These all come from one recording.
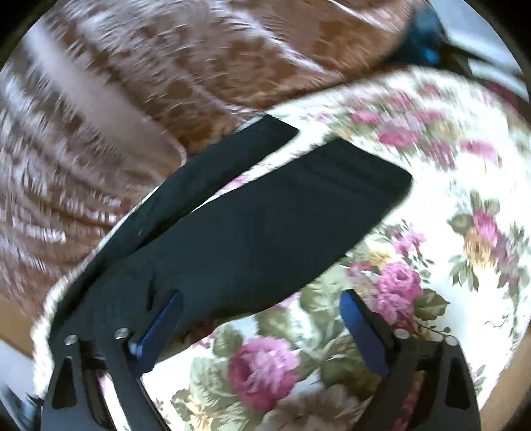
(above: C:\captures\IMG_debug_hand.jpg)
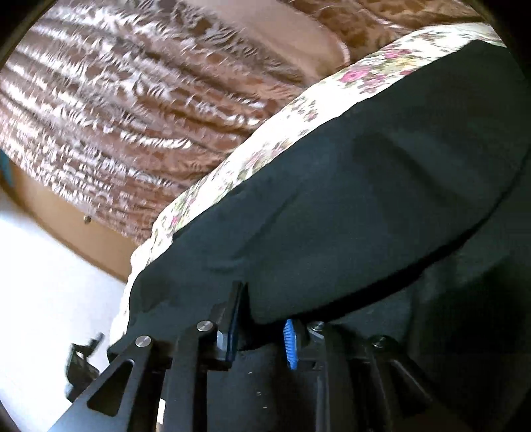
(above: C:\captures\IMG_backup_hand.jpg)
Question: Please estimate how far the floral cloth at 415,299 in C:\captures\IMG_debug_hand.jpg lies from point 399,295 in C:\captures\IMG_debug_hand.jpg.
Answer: Measured in 3D, the distance from the floral cloth at 415,299 in C:\captures\IMG_debug_hand.jpg to point 399,295 in C:\captures\IMG_debug_hand.jpg is 1.2 cm.

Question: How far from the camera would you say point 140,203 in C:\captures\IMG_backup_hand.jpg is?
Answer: Seen from the camera, point 140,203 in C:\captures\IMG_backup_hand.jpg lies at a depth of 70.5 cm.

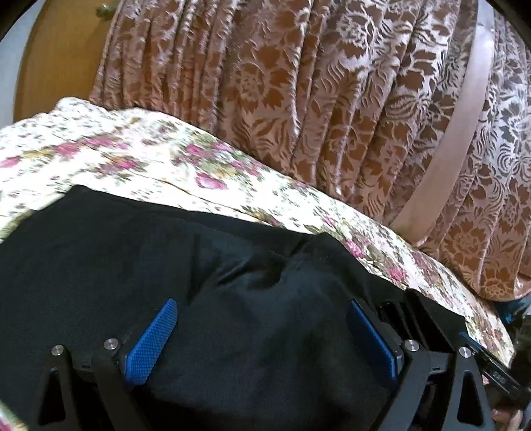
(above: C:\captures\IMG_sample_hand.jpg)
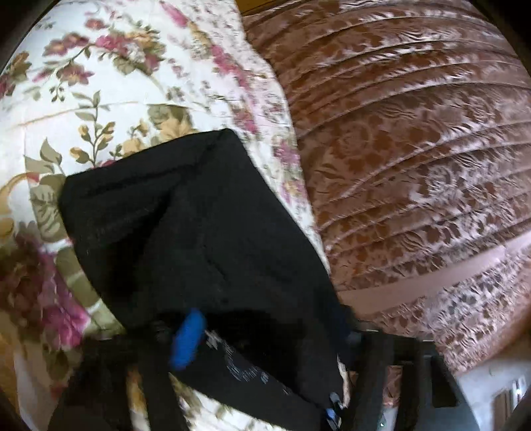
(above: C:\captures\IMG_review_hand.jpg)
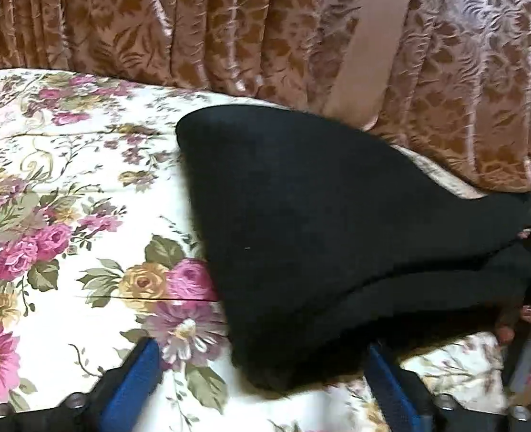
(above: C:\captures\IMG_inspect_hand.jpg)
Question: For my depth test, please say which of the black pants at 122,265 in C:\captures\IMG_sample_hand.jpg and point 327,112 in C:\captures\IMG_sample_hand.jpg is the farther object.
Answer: Between point 327,112 in C:\captures\IMG_sample_hand.jpg and the black pants at 122,265 in C:\captures\IMG_sample_hand.jpg, the one that lies farther from the camera is point 327,112 in C:\captures\IMG_sample_hand.jpg.

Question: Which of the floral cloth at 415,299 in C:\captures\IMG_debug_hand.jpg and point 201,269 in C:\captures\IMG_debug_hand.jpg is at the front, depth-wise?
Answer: From the camera's viewpoint, the closer of the floral cloth at 415,299 in C:\captures\IMG_debug_hand.jpg and point 201,269 in C:\captures\IMG_debug_hand.jpg is the floral cloth at 415,299 in C:\captures\IMG_debug_hand.jpg.

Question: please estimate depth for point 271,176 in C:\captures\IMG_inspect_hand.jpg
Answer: The scene depth at point 271,176 in C:\captures\IMG_inspect_hand.jpg is 17.4 cm.

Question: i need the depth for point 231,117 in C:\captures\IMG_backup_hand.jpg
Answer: The camera's distance to point 231,117 in C:\captures\IMG_backup_hand.jpg comes out to 46.7 cm.

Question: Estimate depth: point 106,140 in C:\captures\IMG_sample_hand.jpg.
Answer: The scene depth at point 106,140 in C:\captures\IMG_sample_hand.jpg is 30.9 cm.

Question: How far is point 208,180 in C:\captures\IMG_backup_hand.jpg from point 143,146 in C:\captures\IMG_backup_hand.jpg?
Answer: Measured in 3D, the distance from point 208,180 in C:\captures\IMG_backup_hand.jpg to point 143,146 in C:\captures\IMG_backup_hand.jpg is 23.7 cm.

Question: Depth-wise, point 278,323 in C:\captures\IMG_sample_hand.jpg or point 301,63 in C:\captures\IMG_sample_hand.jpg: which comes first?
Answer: In the depth comparison of point 278,323 in C:\captures\IMG_sample_hand.jpg and point 301,63 in C:\captures\IMG_sample_hand.jpg, the closer one is point 278,323 in C:\captures\IMG_sample_hand.jpg.

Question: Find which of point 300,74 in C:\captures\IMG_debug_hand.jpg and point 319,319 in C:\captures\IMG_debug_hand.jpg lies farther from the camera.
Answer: Checking point 300,74 in C:\captures\IMG_debug_hand.jpg against point 319,319 in C:\captures\IMG_debug_hand.jpg, the farther from the camera turns out to be point 300,74 in C:\captures\IMG_debug_hand.jpg.

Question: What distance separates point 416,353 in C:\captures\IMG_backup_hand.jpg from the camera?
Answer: Seen from the camera, point 416,353 in C:\captures\IMG_backup_hand.jpg lies at a depth of 6.0 cm.

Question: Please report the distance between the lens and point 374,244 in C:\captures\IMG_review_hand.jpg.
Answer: The camera is separated from point 374,244 in C:\captures\IMG_review_hand.jpg by 60.7 cm.

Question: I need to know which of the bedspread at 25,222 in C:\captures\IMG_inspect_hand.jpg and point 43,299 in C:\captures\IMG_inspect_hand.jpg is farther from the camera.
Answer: Of the two, the bedspread at 25,222 in C:\captures\IMG_inspect_hand.jpg and point 43,299 in C:\captures\IMG_inspect_hand.jpg, the farther is the bedspread at 25,222 in C:\captures\IMG_inspect_hand.jpg.

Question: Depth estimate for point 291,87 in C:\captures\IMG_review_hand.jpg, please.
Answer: Point 291,87 in C:\captures\IMG_review_hand.jpg appears at a camera distance of 47.1 cm.

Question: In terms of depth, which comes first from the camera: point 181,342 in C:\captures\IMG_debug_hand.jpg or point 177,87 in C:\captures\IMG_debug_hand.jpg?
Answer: Weighing point 181,342 in C:\captures\IMG_debug_hand.jpg against point 177,87 in C:\captures\IMG_debug_hand.jpg for camera distance, the nearer is point 181,342 in C:\captures\IMG_debug_hand.jpg.

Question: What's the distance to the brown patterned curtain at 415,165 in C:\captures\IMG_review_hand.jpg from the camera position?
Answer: Seen from the camera, the brown patterned curtain at 415,165 in C:\captures\IMG_review_hand.jpg lies at a depth of 43.1 cm.

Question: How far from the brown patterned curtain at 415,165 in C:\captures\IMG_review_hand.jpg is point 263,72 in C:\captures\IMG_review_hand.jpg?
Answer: Point 263,72 in C:\captures\IMG_review_hand.jpg and the brown patterned curtain at 415,165 in C:\captures\IMG_review_hand.jpg are 48.5 cm apart.

